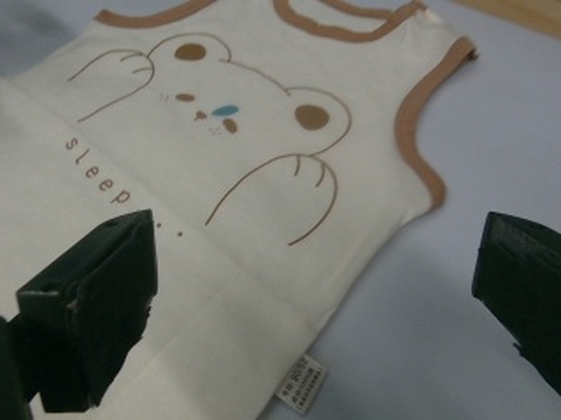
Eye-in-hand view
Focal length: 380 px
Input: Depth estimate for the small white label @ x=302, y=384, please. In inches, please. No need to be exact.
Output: 6 in
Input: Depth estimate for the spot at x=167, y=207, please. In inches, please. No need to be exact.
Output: 8 in
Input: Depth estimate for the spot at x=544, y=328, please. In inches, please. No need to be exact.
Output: 3 in
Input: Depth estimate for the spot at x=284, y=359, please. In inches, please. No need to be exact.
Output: 6 in
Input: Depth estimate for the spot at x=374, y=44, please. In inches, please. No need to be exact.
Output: 11 in
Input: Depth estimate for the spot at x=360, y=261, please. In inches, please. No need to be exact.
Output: 7 in
